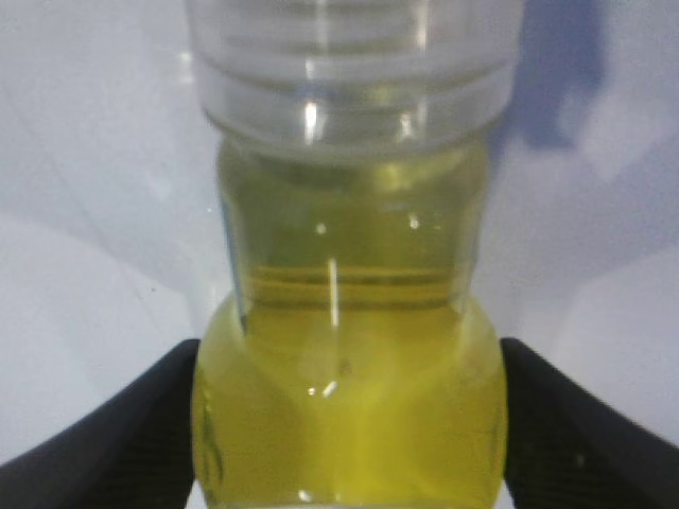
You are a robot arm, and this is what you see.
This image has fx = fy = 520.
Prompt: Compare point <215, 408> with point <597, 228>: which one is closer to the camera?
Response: point <215, 408>

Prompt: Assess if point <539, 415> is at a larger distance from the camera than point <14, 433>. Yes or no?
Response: No.

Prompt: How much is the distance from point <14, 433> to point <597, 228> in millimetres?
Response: 211

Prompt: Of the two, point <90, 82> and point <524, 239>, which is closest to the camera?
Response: point <90, 82>

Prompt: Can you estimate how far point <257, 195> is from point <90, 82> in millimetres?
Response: 41

